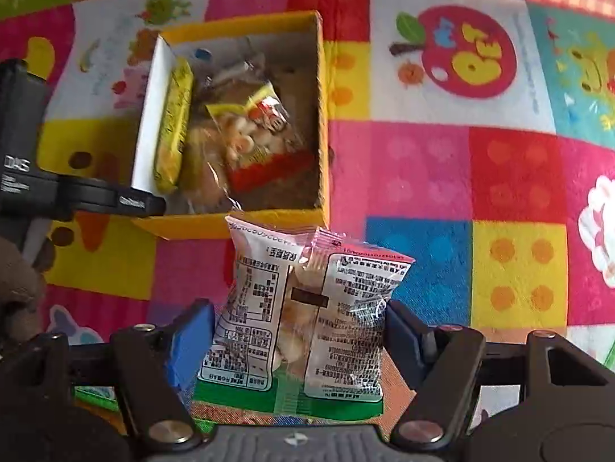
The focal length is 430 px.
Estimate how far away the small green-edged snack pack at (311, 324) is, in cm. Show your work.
Physical size ≈ 4.9 cm
Endpoints: (223, 308), (382, 337)
Apparent size = sqrt((382 - 223)^2 + (337 - 308)^2) = 162 px
Distance = focal length * physical size / apparent size = 430 * 4.9 / 162 = 13.0 cm
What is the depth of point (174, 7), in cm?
49.2
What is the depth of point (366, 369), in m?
0.123
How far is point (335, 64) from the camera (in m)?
0.437
